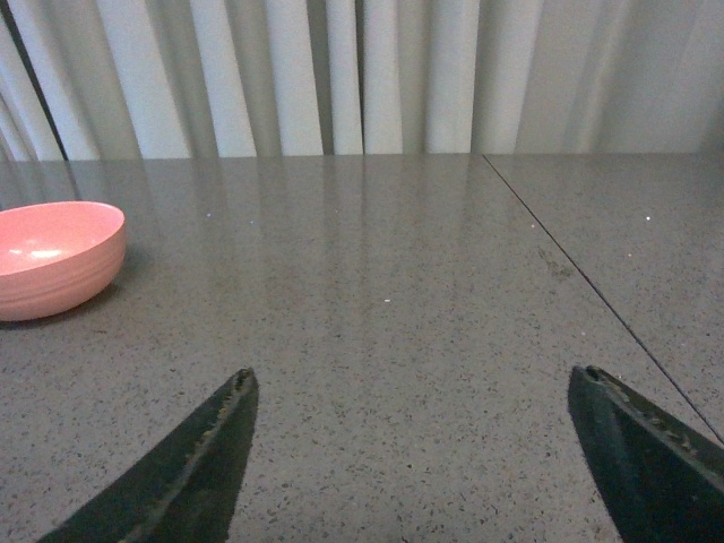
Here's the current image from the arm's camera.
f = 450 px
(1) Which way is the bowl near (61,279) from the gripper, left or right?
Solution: Left!
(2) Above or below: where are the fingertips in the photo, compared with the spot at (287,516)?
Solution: In the photo, the fingertips are above the spot at (287,516).
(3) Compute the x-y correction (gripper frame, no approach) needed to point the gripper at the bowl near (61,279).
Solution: The gripper should go 0.217 m left and 0.087 m down.
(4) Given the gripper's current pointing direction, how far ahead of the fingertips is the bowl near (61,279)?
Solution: 0.190 m more.
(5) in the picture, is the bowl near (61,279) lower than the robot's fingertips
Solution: No.
